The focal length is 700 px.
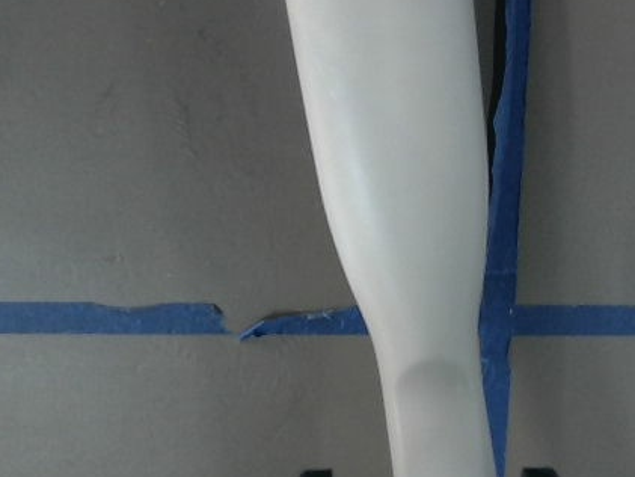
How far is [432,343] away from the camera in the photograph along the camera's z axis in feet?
0.499

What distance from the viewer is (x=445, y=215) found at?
0.492 ft

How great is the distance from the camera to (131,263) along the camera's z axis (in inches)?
8.34

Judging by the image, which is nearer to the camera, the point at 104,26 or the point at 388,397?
the point at 388,397

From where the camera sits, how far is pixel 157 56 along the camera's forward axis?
0.199 metres

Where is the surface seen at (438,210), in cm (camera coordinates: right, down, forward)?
(2.6, -0.6, 15.0)

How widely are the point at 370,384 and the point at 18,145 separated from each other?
124 millimetres

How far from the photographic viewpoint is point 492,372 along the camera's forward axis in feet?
0.697

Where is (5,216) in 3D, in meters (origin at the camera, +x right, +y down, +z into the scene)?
(-0.090, -0.006, 0.211)

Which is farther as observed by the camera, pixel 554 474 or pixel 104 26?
pixel 104 26

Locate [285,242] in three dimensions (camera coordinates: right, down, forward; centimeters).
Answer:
(-0.9, 0.1, 20.8)

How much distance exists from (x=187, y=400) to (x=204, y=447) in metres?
0.017

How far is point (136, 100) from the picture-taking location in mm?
202

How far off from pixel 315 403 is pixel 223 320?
0.127ft

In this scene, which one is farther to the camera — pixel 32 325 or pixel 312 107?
pixel 32 325

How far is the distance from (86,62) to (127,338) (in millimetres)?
81

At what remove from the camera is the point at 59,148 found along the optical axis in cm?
20.6

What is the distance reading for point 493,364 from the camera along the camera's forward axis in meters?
0.212

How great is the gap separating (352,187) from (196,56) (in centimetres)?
7.3

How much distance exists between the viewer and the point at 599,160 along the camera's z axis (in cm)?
19.8

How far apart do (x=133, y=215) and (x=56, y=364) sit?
53 millimetres
